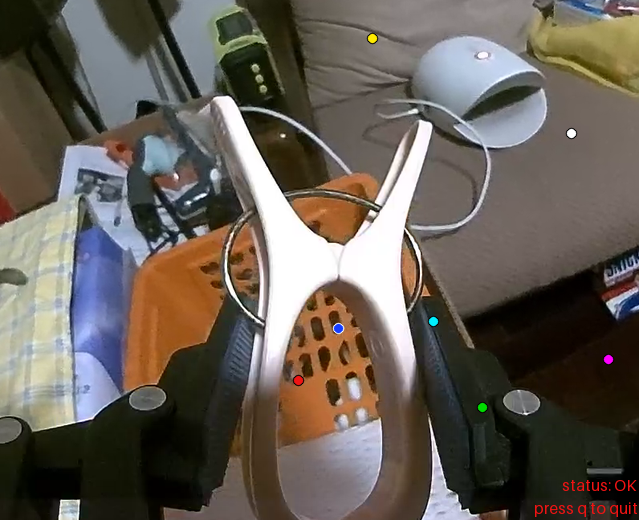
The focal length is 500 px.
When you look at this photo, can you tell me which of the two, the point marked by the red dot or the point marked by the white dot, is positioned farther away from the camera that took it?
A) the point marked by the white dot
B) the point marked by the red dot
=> A) the point marked by the white dot
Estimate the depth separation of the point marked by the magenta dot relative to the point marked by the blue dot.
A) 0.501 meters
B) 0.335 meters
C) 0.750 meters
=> B) 0.335 meters
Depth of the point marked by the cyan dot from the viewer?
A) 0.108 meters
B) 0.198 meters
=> A) 0.108 meters
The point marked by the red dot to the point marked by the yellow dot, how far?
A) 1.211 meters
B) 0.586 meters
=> B) 0.586 meters
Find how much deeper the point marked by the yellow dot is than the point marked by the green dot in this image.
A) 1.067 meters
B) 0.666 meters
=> B) 0.666 meters
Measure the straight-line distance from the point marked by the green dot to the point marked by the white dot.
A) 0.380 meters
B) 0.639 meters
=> B) 0.639 meters
